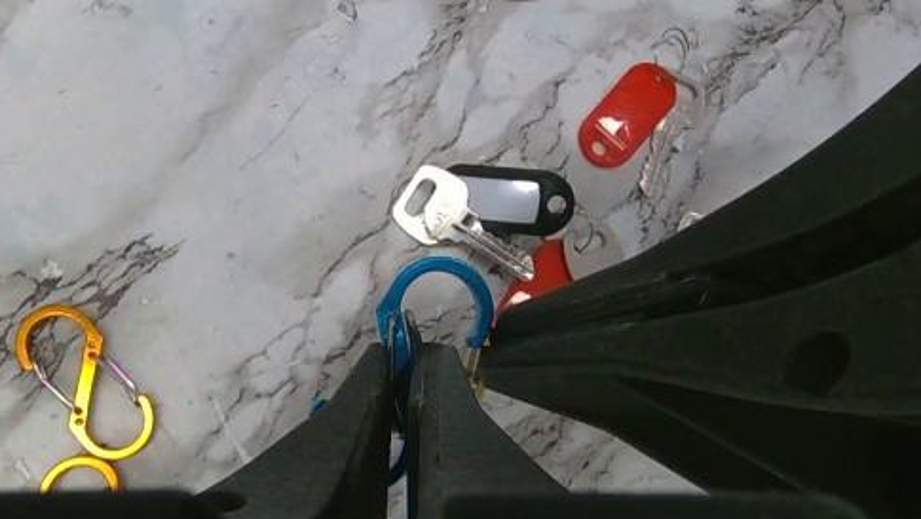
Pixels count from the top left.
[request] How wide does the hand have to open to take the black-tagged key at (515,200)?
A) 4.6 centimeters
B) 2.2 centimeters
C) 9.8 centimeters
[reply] B) 2.2 centimeters
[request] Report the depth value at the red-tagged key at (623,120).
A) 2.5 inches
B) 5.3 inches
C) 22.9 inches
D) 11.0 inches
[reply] D) 11.0 inches
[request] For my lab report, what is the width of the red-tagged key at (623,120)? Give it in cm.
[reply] 2.2 centimeters
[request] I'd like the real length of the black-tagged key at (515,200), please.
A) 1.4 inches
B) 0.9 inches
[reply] A) 1.4 inches
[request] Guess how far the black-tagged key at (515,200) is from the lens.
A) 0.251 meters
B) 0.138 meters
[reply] A) 0.251 meters
